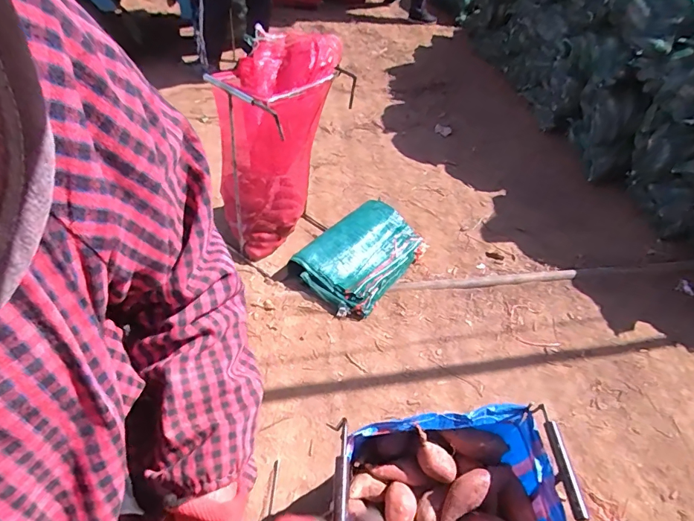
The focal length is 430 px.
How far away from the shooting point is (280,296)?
1.64m

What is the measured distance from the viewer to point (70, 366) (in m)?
0.21

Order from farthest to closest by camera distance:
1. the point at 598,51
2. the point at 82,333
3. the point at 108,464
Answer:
the point at 598,51
the point at 108,464
the point at 82,333

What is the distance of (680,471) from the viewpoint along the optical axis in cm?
141.6

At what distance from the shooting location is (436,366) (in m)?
1.55

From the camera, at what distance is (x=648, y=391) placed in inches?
63.34

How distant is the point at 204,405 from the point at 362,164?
210.1 cm

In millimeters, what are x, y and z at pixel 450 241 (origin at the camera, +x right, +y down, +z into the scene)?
(494, -91, 2014)

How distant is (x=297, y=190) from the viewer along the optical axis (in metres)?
1.82

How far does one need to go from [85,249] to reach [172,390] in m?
0.18

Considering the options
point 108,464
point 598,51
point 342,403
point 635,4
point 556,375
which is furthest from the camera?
point 598,51

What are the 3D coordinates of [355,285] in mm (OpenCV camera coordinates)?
(33, 95, 1632)

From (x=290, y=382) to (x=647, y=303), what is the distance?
62.97 inches

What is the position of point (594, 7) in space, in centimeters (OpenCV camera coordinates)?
(133.4, -136.3, 225.4)

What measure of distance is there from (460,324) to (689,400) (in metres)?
0.91

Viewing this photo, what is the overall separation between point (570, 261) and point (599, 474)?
1.02 m

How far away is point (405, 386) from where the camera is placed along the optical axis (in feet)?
4.88

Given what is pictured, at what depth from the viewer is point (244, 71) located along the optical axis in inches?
55.70

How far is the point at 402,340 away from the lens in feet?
5.28

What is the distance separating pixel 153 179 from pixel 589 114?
9.151 feet

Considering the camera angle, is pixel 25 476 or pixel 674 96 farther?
pixel 674 96

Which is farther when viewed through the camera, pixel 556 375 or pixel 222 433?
pixel 556 375
